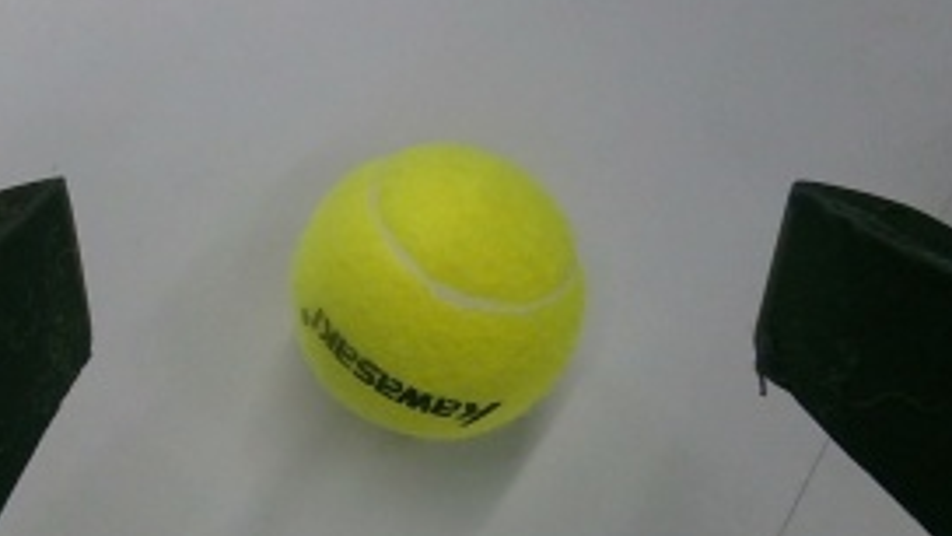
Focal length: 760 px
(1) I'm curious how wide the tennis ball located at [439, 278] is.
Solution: 6.1 centimeters.
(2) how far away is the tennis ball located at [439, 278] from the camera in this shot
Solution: 14.6 centimeters.
